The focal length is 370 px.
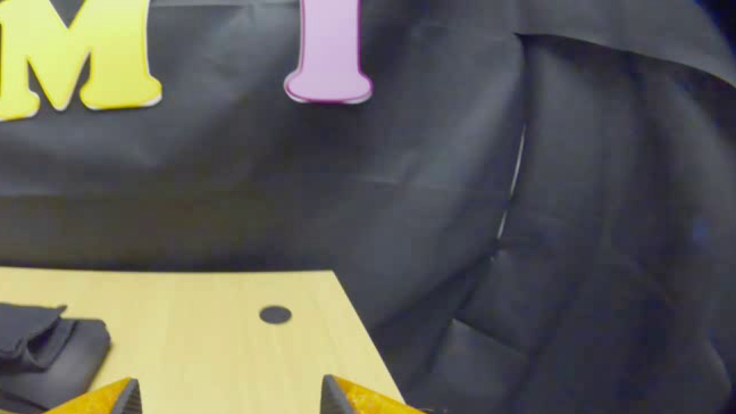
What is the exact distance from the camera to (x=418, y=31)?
636mm

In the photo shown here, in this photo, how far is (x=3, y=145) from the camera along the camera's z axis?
42.2cm

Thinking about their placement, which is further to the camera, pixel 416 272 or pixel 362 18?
pixel 416 272

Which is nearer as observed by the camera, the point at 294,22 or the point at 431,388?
the point at 294,22

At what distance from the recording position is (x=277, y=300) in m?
0.626

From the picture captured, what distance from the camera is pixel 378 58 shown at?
628mm

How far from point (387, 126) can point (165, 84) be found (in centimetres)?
41.0

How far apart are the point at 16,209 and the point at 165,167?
0.347 m

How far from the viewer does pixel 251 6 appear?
20.74 inches

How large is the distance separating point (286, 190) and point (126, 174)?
0.299 meters

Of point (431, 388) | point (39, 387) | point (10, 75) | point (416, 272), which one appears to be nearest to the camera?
point (39, 387)

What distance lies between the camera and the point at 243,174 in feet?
2.036

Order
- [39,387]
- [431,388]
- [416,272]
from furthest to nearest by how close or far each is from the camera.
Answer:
[431,388], [416,272], [39,387]

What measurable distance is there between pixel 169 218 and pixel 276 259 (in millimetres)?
235

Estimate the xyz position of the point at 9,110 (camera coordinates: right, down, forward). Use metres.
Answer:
(-0.634, -0.239, 0.411)

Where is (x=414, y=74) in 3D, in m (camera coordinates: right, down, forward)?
(0.107, -0.282, 0.663)

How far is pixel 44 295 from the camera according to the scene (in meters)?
0.448

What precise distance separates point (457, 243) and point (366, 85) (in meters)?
0.432

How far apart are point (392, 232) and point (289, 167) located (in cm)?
26.5

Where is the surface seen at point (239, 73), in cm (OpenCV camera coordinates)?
(-20.0, -26.3, 55.7)

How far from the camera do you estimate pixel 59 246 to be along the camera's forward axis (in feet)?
1.738

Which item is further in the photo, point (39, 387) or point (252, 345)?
point (252, 345)

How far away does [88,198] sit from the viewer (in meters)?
0.524
